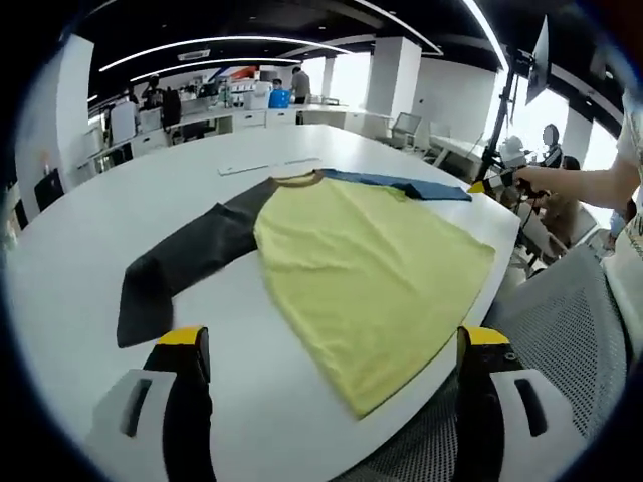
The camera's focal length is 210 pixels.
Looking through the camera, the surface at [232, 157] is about 58.9 cm away.
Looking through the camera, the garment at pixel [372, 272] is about 26.4 cm away.
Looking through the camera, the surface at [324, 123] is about 311.7 cm away.
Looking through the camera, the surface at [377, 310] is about 21.9 cm away.
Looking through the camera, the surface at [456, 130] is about 366.9 cm away.
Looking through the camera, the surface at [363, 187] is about 46.6 cm away.
